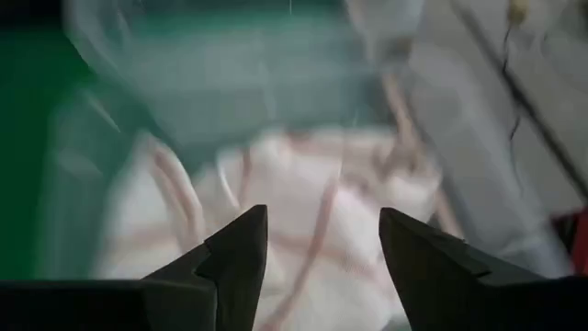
<question>Pixel (445,302) — depth? Roughly is fine.</question>
<answer>68 mm</answer>
<question>What distance separates pixel (542,166) from the camera? Roughly is fine.</question>
<answer>1378 mm</answer>
<question>Camera distance of pixel (571,145)? Roughly is fine.</question>
<answer>1448 mm</answer>
<question>Which lies at the greater depth: pixel (428,310) or pixel (571,161)?</question>
<answer>pixel (571,161)</answer>
<question>Estimate how far pixel (428,310) lies from pixel (542,166) in the physical scene. Roughly is fine.</question>
<answer>1709 mm</answer>
<question>Could you estimate how far pixel (410,277) is from the camera? Roughly is fine.</question>
<answer>84 mm</answer>
<question>Find the distance between pixel (445,302) and pixel (571,145). Roughly is fine.</question>
<answer>1902 mm</answer>
<question>What's the straight distance from pixel (571,161) over to pixel (410,277)? Roughly is fine.</question>
<answer>1836 mm</answer>
